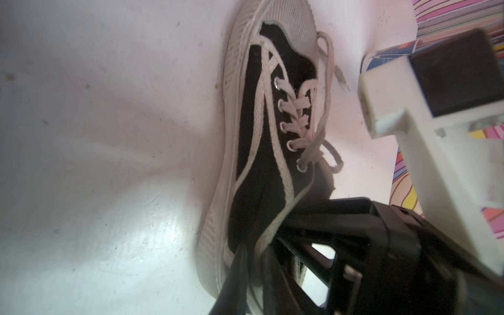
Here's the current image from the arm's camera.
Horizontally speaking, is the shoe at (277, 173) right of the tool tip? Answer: yes
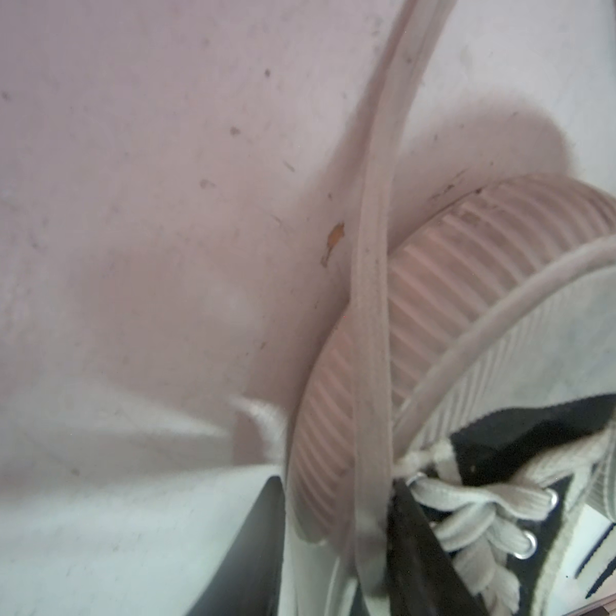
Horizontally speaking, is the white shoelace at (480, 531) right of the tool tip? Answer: yes
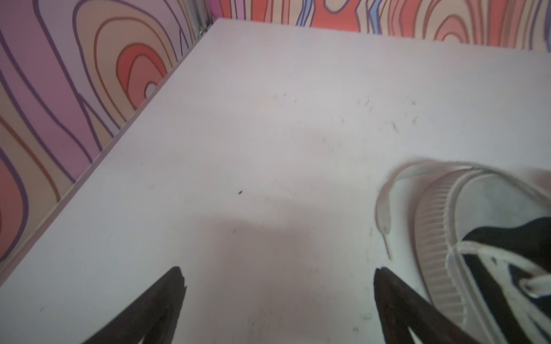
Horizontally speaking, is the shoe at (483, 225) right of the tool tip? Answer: yes
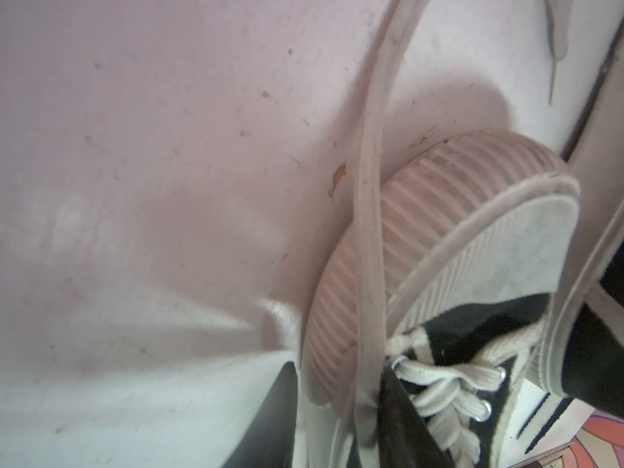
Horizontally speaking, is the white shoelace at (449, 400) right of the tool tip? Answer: yes
